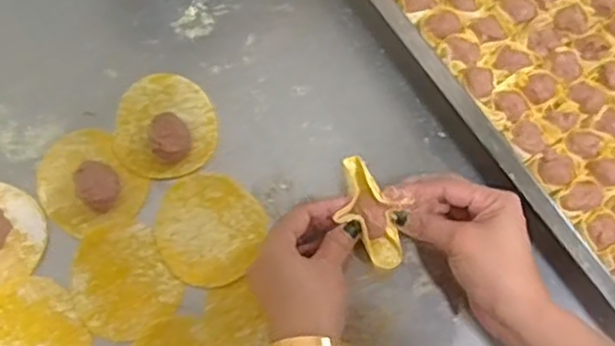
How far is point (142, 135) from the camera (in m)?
0.51
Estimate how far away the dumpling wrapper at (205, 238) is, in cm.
50.9
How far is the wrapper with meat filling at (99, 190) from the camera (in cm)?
51.8
